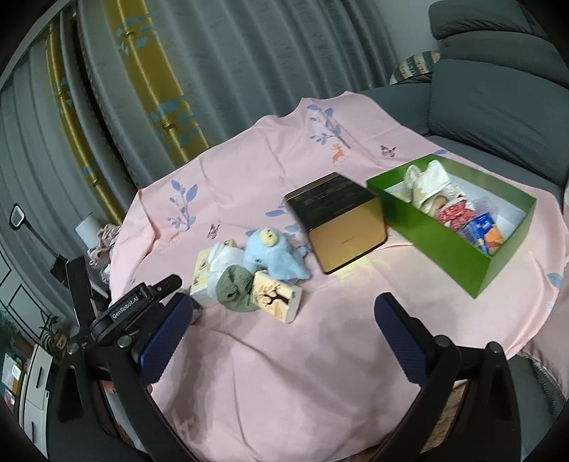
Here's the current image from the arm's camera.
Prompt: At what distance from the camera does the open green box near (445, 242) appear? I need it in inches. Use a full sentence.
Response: The open green box near (445, 242) has a depth from the camera of 8.7 in.

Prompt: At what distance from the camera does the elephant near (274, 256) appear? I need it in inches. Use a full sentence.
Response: The elephant near (274, 256) has a depth from the camera of 12.1 in.

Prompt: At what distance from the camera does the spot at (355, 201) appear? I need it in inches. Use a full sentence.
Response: The spot at (355, 201) has a depth from the camera of 11.7 in.

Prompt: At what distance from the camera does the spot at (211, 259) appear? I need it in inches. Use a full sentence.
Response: The spot at (211, 259) has a depth from the camera of 15.4 in.

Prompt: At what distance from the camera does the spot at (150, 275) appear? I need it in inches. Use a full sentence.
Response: The spot at (150, 275) has a depth from the camera of 21.3 in.

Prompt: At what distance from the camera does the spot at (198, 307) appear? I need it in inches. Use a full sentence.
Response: The spot at (198, 307) has a depth from the camera of 14.0 in.

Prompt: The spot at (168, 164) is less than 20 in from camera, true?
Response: No.

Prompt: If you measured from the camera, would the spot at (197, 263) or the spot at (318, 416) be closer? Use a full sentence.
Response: Of the spot at (318, 416) and the spot at (197, 263), the one nearer the lens is the spot at (318, 416).

